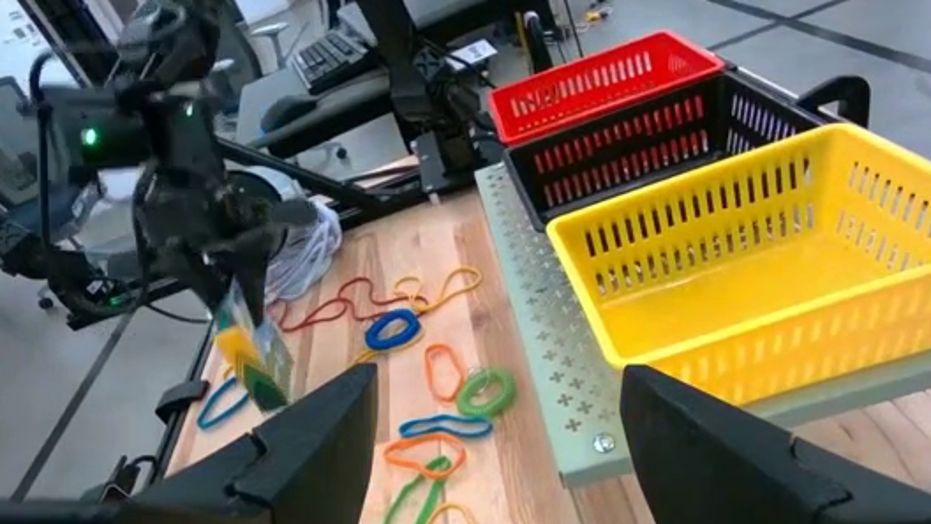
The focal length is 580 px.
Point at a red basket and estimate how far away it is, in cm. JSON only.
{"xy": [584, 89], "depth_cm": 47.2}
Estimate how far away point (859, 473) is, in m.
0.06
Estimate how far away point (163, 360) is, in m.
2.49
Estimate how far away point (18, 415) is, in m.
2.55
